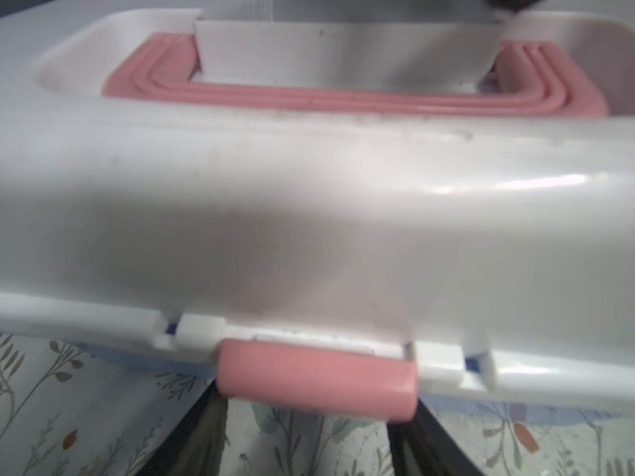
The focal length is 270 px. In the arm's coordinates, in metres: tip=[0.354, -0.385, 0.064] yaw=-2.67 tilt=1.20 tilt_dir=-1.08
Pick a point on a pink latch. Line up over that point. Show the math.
Pink latch: pixel (299, 372)
Spot straight below the gripper: (304, 392)
Gap right in the picture ≈ 0.001 m
Gap up in the picture ≈ -0.005 m (measured in the arm's xy plane; from this camera angle, the point appears above the landing spot)
Picture right, in the arm's axes = (cos(yaw), sin(yaw)) = (cos(-2.67), sin(-2.67)) = (-0.891, -0.454)
Picture up, in the arm's axes = (-sin(yaw), cos(yaw)) = (0.454, -0.891)
Move = gap right × picture right + gap up × picture up = 0.001 × (-0.891, -0.454) + (-0.005) × (0.454, -0.891) = (-0.003, 0.004) m
New position = tip + move = (0.354, -0.385) + (-0.003, 0.004) = (0.351, -0.381) m
Length of the move = √((-0.003)² + 0.004²) = 0.005 m
Already lined up (within 0.02 m)? 0.005 < 0.02, so yes
